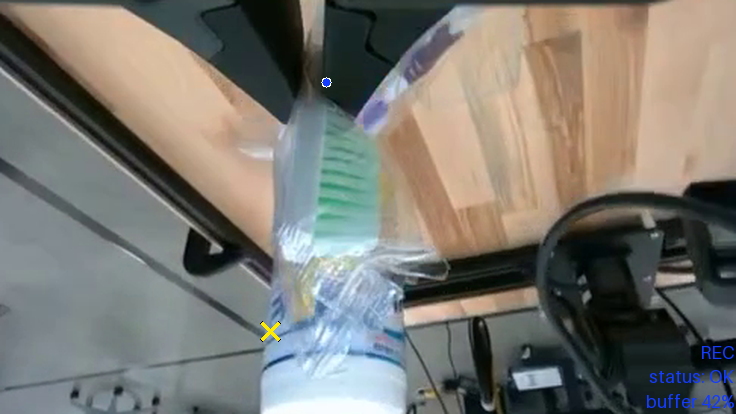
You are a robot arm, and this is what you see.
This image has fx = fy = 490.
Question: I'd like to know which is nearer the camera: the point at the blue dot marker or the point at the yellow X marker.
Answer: the point at the blue dot marker

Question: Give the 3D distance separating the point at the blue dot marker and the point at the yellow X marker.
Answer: 32 centimetres

